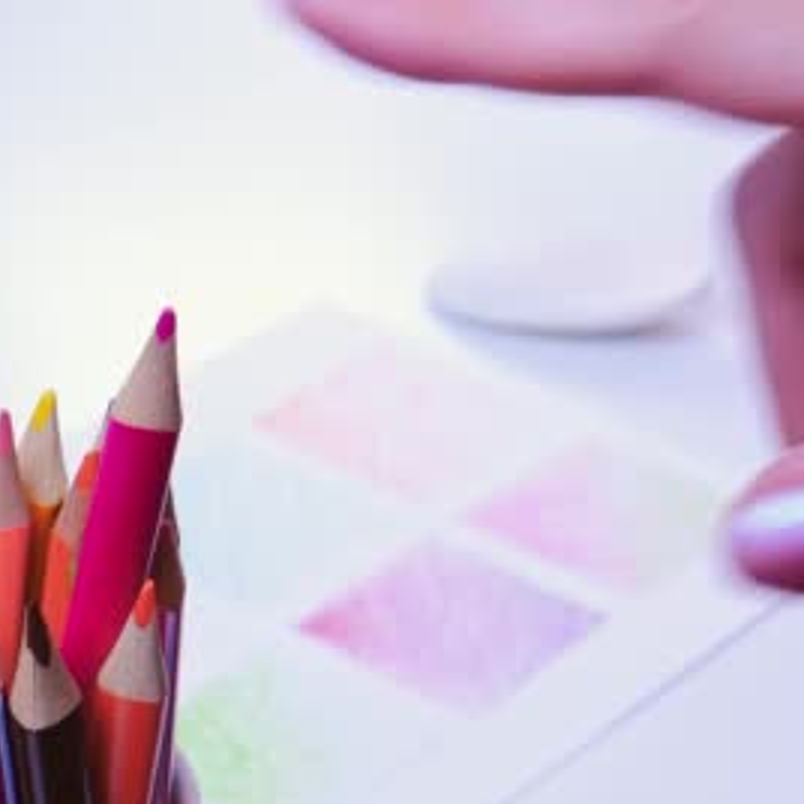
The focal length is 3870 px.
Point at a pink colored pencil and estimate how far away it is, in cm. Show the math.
Location: (124, 502)
Endpoints: (85, 694), (172, 313)
Size in pixels = √((172 − 85)² + (694 − 313)²) = 391 px
Actual size ≈ 5.9 cm
Distance from the camera = focal length × actual size ÷ size in pixels = 3870 × 5.9 ÷ 391 = 58.4 cm
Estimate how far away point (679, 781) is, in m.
0.773
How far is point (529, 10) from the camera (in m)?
0.580
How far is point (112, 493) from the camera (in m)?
0.587
